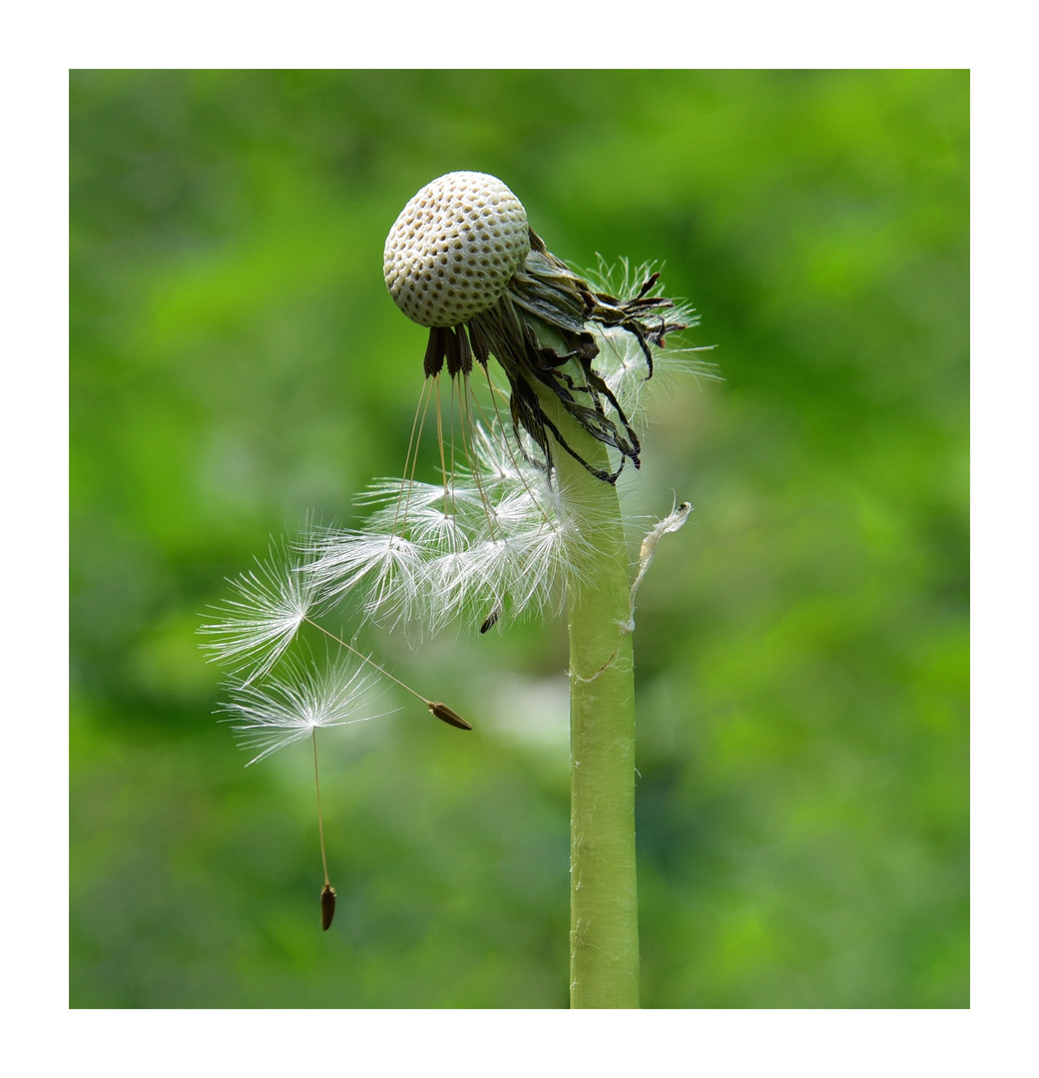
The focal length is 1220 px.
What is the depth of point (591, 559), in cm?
7.5
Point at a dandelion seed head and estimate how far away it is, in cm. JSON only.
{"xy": [455, 248], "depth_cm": 6.9}
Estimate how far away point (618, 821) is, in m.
0.071
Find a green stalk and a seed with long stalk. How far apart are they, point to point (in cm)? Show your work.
Green stalk: pixel (602, 740), depth: about 7.1 cm
Seed with long stalk: pixel (300, 720), depth: about 8.9 cm
Difference in the image plane: about 2.1 cm
Depth difference = 8.9 - 7.1 = 1.8 cm
Distance = sqrt(difference in the image plane^2 + depth difference^2) = sqrt(2.1^2 + 1.8^2) = 2.8 cm
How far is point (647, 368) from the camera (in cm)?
9.7
